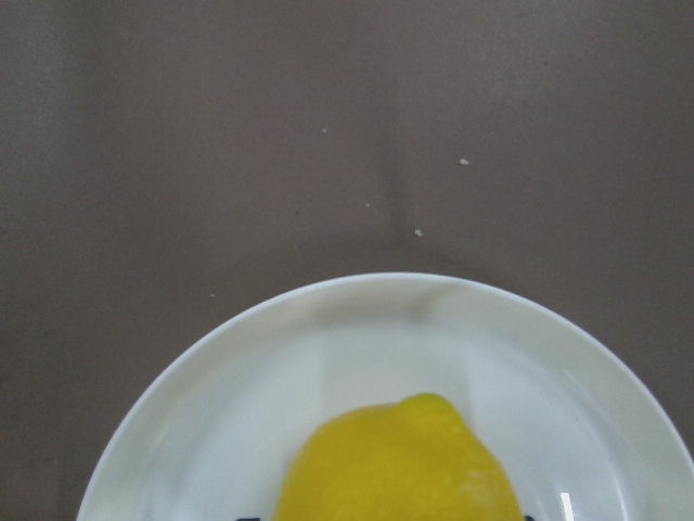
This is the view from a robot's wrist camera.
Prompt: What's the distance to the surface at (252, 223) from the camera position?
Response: It's roughly 16.3 cm from the lens.

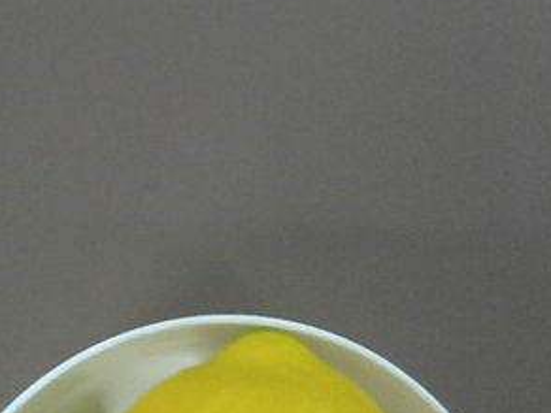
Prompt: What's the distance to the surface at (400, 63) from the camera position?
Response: It's roughly 23.1 cm from the lens.

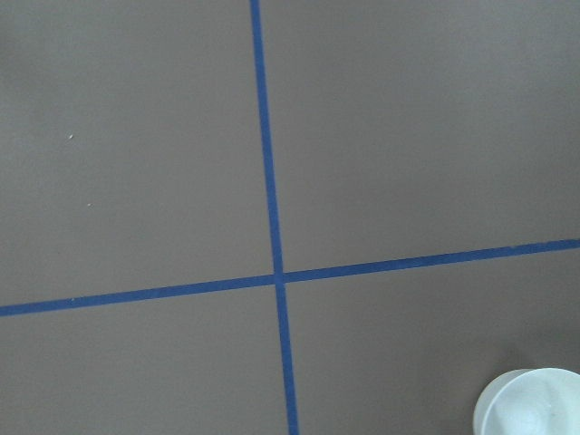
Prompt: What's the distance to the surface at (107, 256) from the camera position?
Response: It's roughly 42.2 cm from the lens.

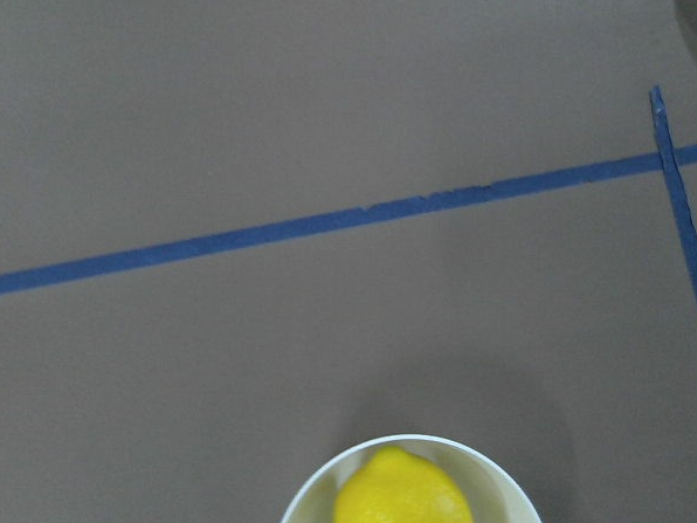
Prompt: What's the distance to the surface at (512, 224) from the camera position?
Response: It's roughly 27.3 cm from the lens.

